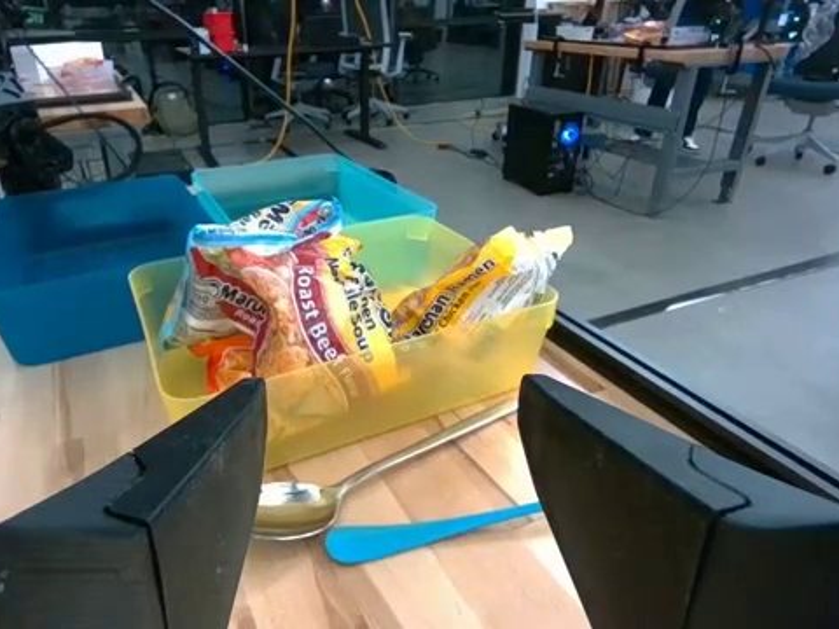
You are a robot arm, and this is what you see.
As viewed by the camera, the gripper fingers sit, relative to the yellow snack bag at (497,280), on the left.
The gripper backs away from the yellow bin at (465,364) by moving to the left.
